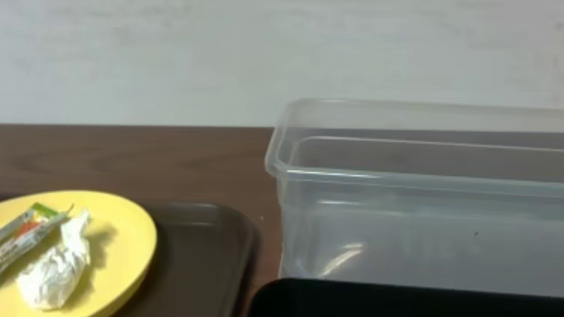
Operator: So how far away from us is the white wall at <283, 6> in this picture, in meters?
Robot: About 0.558 meters.
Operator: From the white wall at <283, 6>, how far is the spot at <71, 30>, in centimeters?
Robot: roughly 24.9 centimeters
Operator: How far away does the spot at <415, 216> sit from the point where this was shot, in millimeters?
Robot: Its depth is about 319 millimeters.
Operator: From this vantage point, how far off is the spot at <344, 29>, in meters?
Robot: It's about 0.562 meters away.
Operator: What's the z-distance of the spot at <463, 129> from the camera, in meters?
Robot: That's 0.392 meters.
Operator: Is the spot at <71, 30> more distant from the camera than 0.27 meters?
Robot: yes
